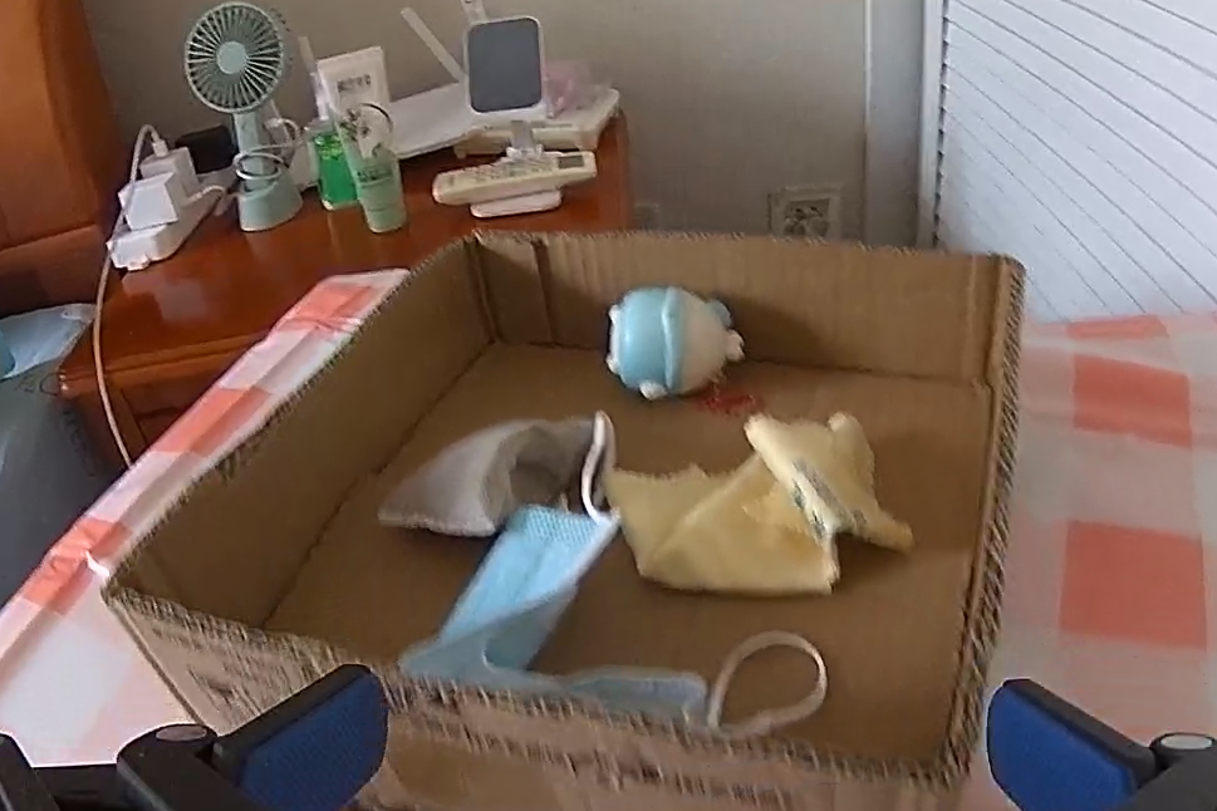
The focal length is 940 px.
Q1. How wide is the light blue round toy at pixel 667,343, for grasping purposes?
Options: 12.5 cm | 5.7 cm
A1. 5.7 cm

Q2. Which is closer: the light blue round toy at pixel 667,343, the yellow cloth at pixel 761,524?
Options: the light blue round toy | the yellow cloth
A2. the yellow cloth

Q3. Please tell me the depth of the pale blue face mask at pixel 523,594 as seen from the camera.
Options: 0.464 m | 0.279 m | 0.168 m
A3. 0.279 m

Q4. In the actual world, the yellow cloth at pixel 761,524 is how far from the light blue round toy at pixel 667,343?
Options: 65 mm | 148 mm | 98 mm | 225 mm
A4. 98 mm

